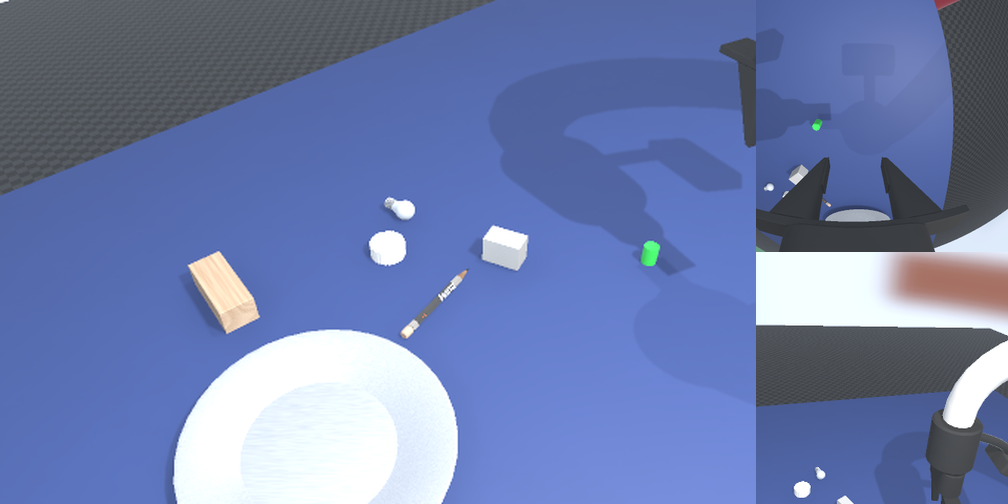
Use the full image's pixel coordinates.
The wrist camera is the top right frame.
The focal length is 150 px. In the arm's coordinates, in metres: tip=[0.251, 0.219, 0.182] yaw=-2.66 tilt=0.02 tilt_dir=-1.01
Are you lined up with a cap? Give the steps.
Cap: pixel (817, 124)
Going straight down, the gripper lands at: (855, 107)
Gap right in the picture: about -0.066 m
Gap up in the picture: about -0.024 m
Picture right, in the arm's axes = (cos(yaw), sin(yaw)) = (cos(-2.66), sin(-2.66)) = (-0.886, -0.463)
Picture up, in the arm's axes = (-sin(yaw), cos(yaw)) = (0.463, -0.886)
Move = gap right * picture right + gap up * picture up = -0.066 * (-0.886, -0.463) + (-0.024) * (0.463, -0.886) = (0.047, 0.052) m
Goal = tip + move = (0.251, 0.219) + (0.047, 0.052) = (0.298, 0.271) m
Distance to move = sqrt(0.047^2 + 0.052^2) = 0.070 m
Lined up (within 0.02 m)? 0.070 >= 0.02, so no
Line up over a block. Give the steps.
Block: pixel (798, 174)
Going straight down, the gripper lands at: (855, 107)
Gap right in the picture: about -0.121 m
Gap up in the picture: about -0.134 m
Picture right, in the arm's axes = (cos(yaw), sin(yaw)) = (cos(-2.66), sin(-2.66)) = (-0.886, -0.463)
Picture up, in the arm's axes = (-sin(yaw), cos(yaw)) = (0.463, -0.886)
Move = gap right * picture right + gap up * picture up = -0.121 * (-0.886, -0.463) + (-0.134) * (0.463, -0.886) = (0.045, 0.175) m
Goal = tip + move = (0.251, 0.219) + (0.045, 0.175) = (0.296, 0.394) m
Distance to move = sqrt(0.045^2 + 0.175^2) = 0.181 m
Already lined up (within 0.02 m)? 0.181 >= 0.02, so no
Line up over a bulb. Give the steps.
Bulb: pixel (768, 187)
Going straight down, the gripper lands at: (855, 107)
Gap right in the picture: about -0.233 m
Gap up in the picture: about -0.208 m
Picture right, in the arm's axes = (cos(yaw), sin(yaw)) = (cos(-2.66), sin(-2.66)) = (-0.886, -0.463)
Picture up, in the arm's axes = (-sin(yaw), cos(yaw)) = (0.463, -0.886)
Move = gap right * picture right + gap up * picture up = -0.233 * (-0.886, -0.463) + (-0.208) * (0.463, -0.886) = (0.110, 0.292) m
Goal = tip + move = (0.251, 0.219) + (0.110, 0.292) = (0.361, 0.511) m
Distance to move = sqrt(0.110^2 + 0.292^2) = 0.312 m
Already lined up (within 0.02 m)? 0.312 >= 0.02, so no
